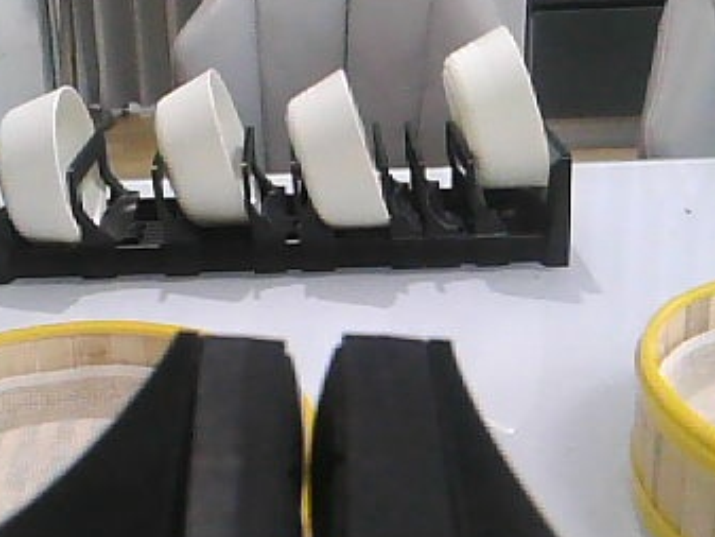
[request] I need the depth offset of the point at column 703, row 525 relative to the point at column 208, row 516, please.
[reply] 13.1 inches farther.
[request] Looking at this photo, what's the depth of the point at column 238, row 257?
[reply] Somewhere near 28.1 inches.
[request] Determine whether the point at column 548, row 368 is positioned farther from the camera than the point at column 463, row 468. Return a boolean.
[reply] true
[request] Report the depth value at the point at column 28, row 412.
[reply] Around 19.5 inches.
